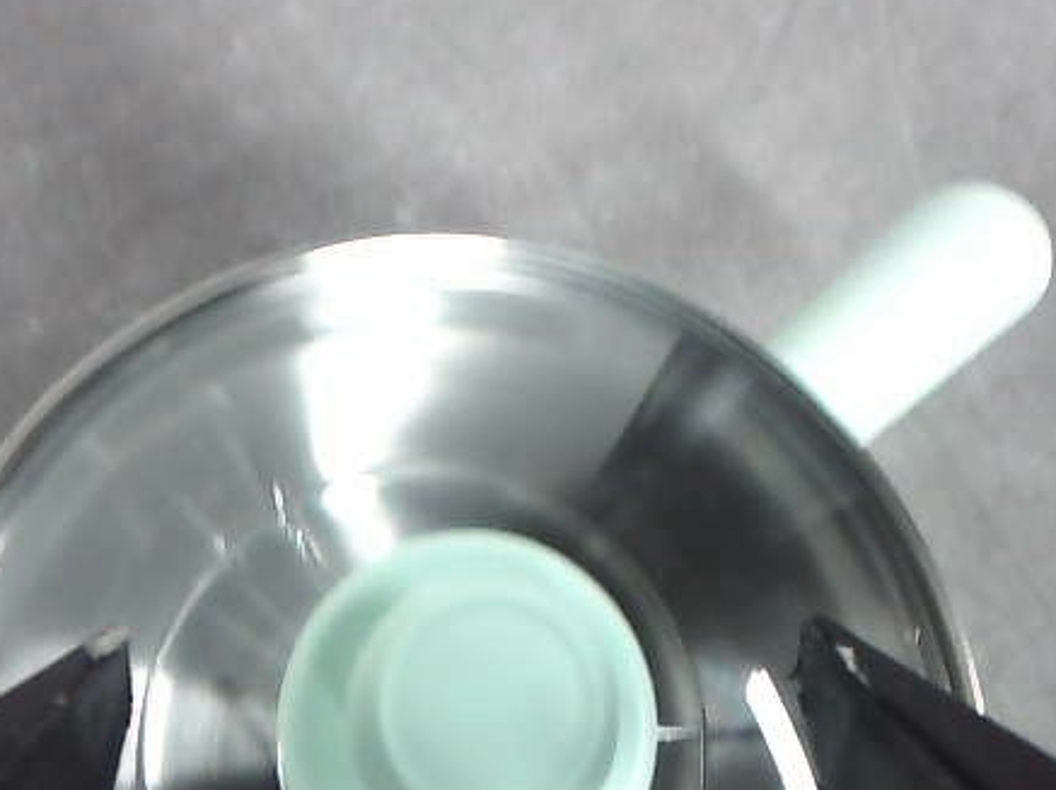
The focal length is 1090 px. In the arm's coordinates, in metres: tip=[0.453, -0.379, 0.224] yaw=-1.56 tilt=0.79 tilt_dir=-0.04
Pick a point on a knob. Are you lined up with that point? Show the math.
Knob: pixel (472, 728)
Going straight down, the gripper lands at: (476, 658)
Error right in the image ≈ 0.000 m
Error up in the image ≈ -0.008 m
Image right, in the arm's axes = (cos(yaw), sin(yaw)) = (cos(-1.56), sin(-1.56)) = (0.011, -1.000)
Image up, in the arm's axes = (-sin(yaw), cos(yaw)) = (1.000, 0.011)
Move = error right * image right + error up * image up = 0.000 * (0.011, -1.000) + (-0.008) * (1.000, 0.011) = (-0.008, 0.000) m
New position = tip + move = (0.453, -0.379) + (-0.008, 0.000) = (0.445, -0.379) m
Distance to move = sqrt((-0.008)^2 + 0.000^2) = 0.008 m
Lined up (within 0.02 m)? 0.008 < 0.02, so yes
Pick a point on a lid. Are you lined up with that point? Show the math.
Lid: pixel (380, 397)
Going straight down, the gripper lands at: (476, 658)
Error right in the image ≈ -0.013 m
Error up in the image ≈ 0.056 m
Image right, in the arm's axes = (cos(yaw), sin(yaw)) = (cos(-1.56), sin(-1.56)) = (0.011, -1.000)
Image up, in the arm's axes = (-sin(yaw), cos(yaw)) = (1.000, 0.011)
Move = error right * image right + error up * image up = -0.013 * (0.011, -1.000) + 0.056 * (1.000, 0.011) = (0.056, 0.014) m
New position = tip + move = (0.453, -0.379) + (0.056, 0.014) = (0.509, -0.365) m
Distance to move = sqrt(0.056^2 + 0.014^2) = 0.058 m
Lined up (within 0.02 m)? 0.058 >= 0.02, so no
